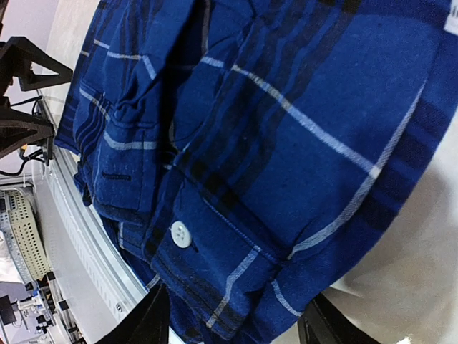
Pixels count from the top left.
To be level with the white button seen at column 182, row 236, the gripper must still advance 2 centimeters.
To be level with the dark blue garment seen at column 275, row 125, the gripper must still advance 2 centimeters.
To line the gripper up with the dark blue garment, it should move 1 centimeter right and 7 centimeters up.
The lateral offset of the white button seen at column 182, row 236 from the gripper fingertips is 2 centimeters left.
